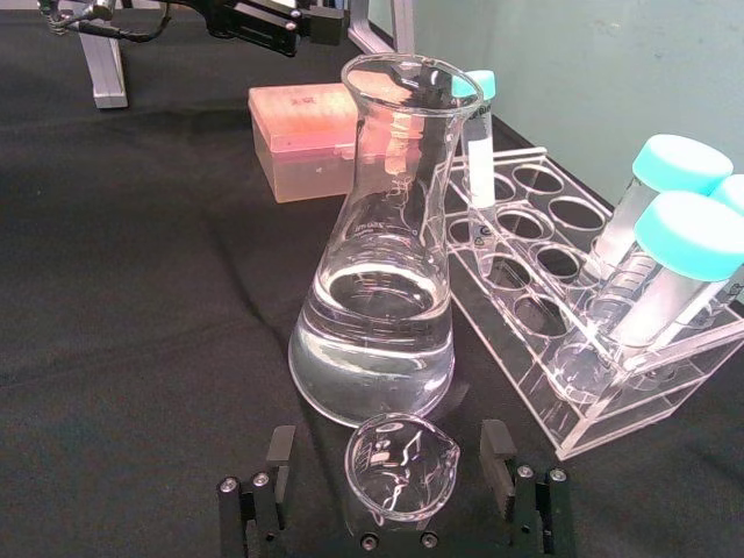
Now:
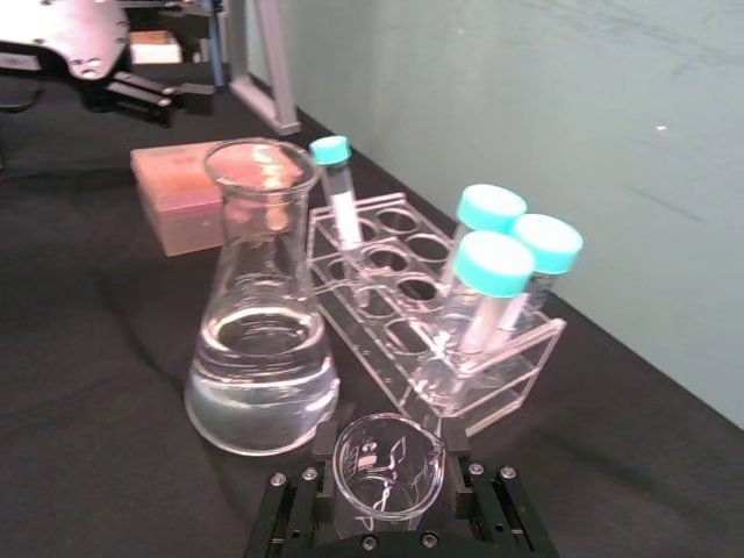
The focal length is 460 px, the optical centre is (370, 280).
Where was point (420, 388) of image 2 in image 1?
[554, 378]
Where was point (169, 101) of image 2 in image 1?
[295, 25]
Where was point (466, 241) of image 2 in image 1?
[658, 201]
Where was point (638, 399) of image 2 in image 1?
out of view
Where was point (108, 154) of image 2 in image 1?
[225, 95]
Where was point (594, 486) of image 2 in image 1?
out of view
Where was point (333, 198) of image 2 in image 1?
[468, 146]
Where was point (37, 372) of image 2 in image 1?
[147, 308]
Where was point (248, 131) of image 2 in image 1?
hidden
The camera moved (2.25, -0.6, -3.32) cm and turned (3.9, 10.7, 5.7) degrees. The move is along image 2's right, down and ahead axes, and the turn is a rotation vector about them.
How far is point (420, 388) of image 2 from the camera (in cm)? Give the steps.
Match in image 1: (554, 378)
Lens distortion: small
Corrected for the turn = (554, 378) rotated by (-3.9, -10.7, -5.7) degrees = (472, 391)
Disparity in x = 472 - 420 = 52 px
Pixels from centre = 472 - 370 = 102 px
Depth = (focal length * move right - pixels from centre * move ahead) / disparity = (460 * 2.25 - 102 * (-3.32)) / 52 = (1035 - (-338.64)) / 52 = 1373.64 / 52 = 26.4 cm
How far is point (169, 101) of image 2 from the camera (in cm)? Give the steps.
Match in image 1: (295, 25)
Lens distortion: small
Corrected for the turn = (295, 25) rotated by (-3.9, -10.7, -5.7) degrees = (183, 65)
Disparity in y = 65 - 101 = -36 px
Pixels from centre = 65 - 280 = -215 px
Depth = (focal length * move down - pixels from centre * move ahead) / disparity = (460 * (-0.6) - (-215) * (-3.32)) / (-36) = (-276 - 713.8) / (-36) = -989.8 / (-36) = 27.5 cm
